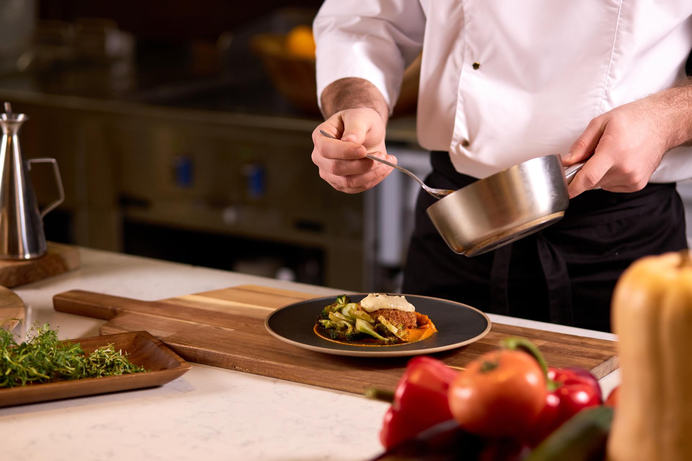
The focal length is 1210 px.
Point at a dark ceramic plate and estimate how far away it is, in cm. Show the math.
Position in the image: (439, 312)
Endpoints: (266, 328), (488, 326)
Size in the image = √((488 - 266)² + (328 - 326)²) = 222 px
Real size ≈ 26.2 cm
Depth = focal length × real size / size in the image = 1210 × 26.2 / 222 = 142.8 cm
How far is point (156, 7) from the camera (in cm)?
366.2
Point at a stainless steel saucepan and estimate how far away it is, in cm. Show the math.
Position in the image: (504, 206)
Endpoints: (439, 232), (583, 163)
Size in the image = √((583 - 439)² + (232 - 163)²) = 160 px
Real size ≈ 17.8 cm
Depth = focal length × real size / size in the image = 1210 × 17.8 / 160 = 134.6 cm
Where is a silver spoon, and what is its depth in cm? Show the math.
Position in the image: (400, 169)
Endpoints: (320, 130), (447, 195)
Size in the image = √((447 - 320)² + (195 - 130)²) = 143 px
Real size ≈ 17.2 cm
Depth = focal length × real size / size in the image = 1210 × 17.2 / 143 = 145.5 cm
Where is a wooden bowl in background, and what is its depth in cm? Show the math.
Position in the image: (304, 79)
Endpoints: (253, 50), (416, 99)
Size in the image = √((416 - 253)² + (99 - 50)²) = 170 px
Real size ≈ 39.0 cm
Depth = focal length × real size / size in the image = 1210 × 39.0 / 170 = 277.6 cm
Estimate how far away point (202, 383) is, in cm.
135.3
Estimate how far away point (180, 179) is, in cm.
292.9
